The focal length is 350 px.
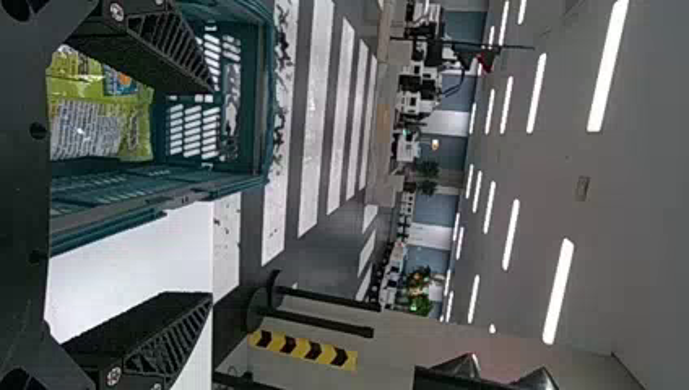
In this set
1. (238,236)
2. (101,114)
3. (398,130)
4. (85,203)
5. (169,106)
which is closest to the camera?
(85,203)

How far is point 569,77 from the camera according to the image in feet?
14.42

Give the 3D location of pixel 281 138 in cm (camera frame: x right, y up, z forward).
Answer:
(-47.5, 41.4, 267.7)

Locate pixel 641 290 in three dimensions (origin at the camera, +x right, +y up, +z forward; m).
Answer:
(2.122, -0.694, 2.499)

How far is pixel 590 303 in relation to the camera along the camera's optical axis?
314.6cm

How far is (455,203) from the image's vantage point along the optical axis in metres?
13.85

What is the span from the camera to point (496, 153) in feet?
27.57

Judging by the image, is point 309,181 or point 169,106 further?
point 309,181

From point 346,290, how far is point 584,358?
3962 millimetres

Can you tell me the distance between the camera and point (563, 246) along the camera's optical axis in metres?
3.85

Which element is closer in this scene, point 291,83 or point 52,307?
point 52,307

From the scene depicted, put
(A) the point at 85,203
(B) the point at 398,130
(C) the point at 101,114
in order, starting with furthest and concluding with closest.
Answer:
(B) the point at 398,130, (C) the point at 101,114, (A) the point at 85,203

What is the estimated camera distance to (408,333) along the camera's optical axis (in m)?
2.77

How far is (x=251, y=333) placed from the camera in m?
2.56

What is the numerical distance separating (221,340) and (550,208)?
13.643ft

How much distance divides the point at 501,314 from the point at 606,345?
3.36 meters

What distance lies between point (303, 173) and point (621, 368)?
289.1 centimetres

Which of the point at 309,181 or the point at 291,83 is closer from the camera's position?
the point at 291,83

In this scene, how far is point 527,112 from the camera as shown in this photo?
241.32 inches

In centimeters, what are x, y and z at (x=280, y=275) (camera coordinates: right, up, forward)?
(-54.7, -69.9, 299.7)

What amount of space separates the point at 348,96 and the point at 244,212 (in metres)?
2.67

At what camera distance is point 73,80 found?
0.31 metres

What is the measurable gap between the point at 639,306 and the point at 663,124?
131.3 centimetres
